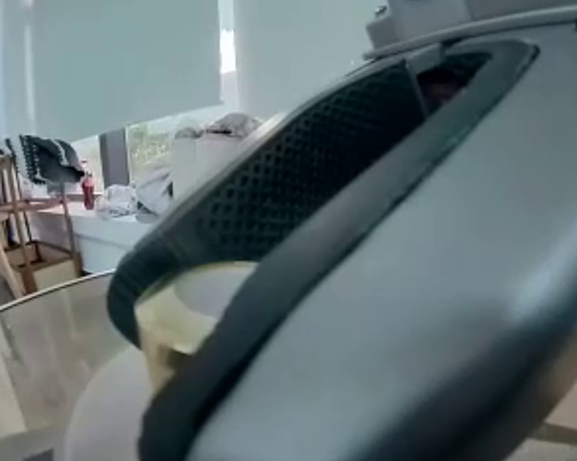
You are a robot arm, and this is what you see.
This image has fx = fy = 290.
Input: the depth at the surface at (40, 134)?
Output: 1.583 metres
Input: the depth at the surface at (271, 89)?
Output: 0.879 metres
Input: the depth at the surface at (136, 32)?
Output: 1.033 metres
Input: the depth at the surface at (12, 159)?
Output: 0.888 metres
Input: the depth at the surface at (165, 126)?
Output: 1.273 metres
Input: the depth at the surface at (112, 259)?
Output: 1.080 metres
